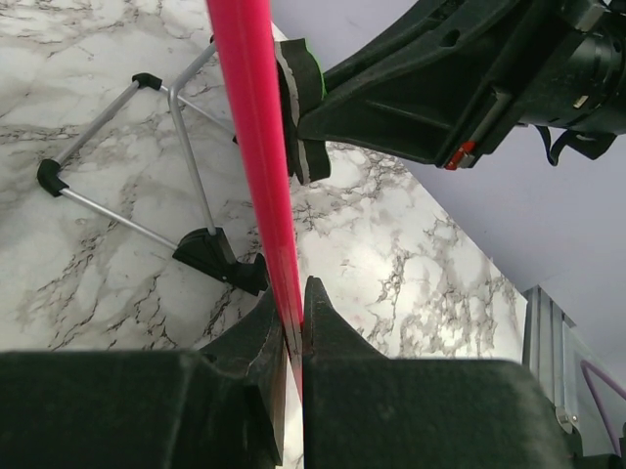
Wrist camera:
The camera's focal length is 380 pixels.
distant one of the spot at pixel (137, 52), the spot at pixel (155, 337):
the spot at pixel (137, 52)
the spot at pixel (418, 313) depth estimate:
16.0in
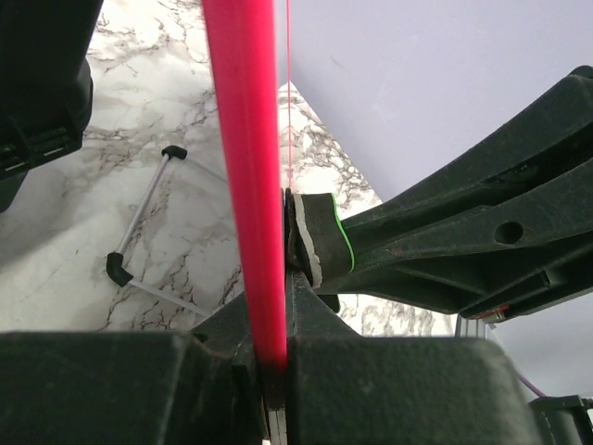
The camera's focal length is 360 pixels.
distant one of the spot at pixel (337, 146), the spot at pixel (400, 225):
the spot at pixel (337, 146)
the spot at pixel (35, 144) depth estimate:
5.9in
